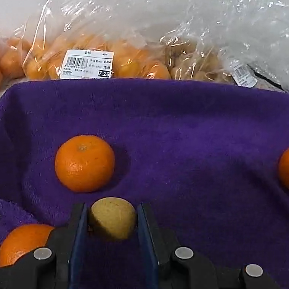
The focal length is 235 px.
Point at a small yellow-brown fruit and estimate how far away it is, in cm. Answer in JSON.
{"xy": [111, 223], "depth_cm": 11.8}
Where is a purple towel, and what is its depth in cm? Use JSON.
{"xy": [192, 143], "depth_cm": 19.0}
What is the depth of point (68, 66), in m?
0.241
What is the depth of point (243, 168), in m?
0.170
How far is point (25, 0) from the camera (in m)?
0.263
